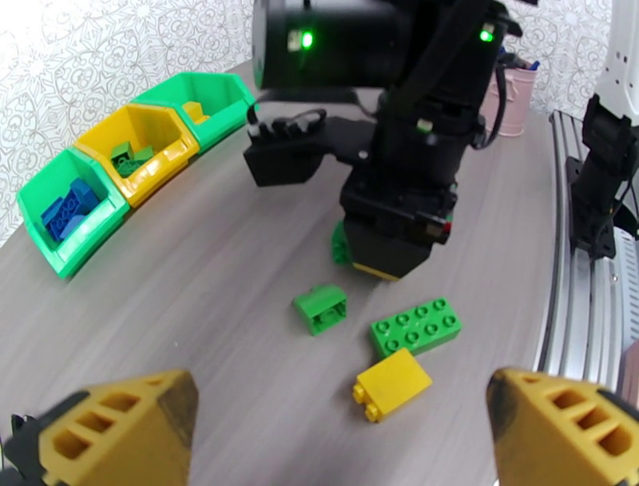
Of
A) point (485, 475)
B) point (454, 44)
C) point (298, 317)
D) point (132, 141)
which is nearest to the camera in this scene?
point (454, 44)

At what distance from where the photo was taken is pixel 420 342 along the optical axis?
0.224 meters

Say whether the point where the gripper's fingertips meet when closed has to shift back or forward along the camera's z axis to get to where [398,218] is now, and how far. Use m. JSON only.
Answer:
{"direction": "forward", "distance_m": 0.091}

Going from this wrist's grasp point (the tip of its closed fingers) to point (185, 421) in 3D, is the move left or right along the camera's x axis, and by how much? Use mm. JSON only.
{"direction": "left", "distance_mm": 48}

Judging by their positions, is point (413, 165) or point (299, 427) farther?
point (299, 427)

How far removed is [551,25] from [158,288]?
0.773 m

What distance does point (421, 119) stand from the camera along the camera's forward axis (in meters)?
0.159

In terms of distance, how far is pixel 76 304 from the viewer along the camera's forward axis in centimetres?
26.5

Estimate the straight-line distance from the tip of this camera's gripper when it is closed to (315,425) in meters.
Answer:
0.141

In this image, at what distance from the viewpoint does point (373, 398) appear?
0.186 m

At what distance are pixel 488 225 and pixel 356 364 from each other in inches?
7.96

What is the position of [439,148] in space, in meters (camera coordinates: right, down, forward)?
(0.056, -0.044, 0.168)

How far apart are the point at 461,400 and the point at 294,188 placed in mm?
275

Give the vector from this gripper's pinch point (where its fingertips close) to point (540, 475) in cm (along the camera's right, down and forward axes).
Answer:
(4.9, 1.2, -3.9)

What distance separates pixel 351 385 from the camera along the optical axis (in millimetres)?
223

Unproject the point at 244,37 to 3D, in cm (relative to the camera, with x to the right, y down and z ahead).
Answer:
(-22.7, -49.4, 72.0)

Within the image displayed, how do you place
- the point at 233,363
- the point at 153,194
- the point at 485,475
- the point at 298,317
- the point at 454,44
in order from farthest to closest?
the point at 153,194 > the point at 298,317 > the point at 233,363 > the point at 485,475 > the point at 454,44

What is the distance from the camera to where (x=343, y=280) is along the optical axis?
0.939 ft

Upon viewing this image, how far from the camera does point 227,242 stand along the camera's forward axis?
1.054 feet

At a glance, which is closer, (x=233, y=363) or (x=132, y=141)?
(x=233, y=363)

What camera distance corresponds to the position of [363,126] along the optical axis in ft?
0.728

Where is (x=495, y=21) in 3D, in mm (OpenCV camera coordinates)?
(76, -98, 118)

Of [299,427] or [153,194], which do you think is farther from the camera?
[153,194]

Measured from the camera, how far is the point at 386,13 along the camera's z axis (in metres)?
0.110

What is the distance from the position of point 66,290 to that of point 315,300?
0.963 feet

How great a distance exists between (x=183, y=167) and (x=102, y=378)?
0.296 metres

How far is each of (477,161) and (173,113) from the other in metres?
0.400
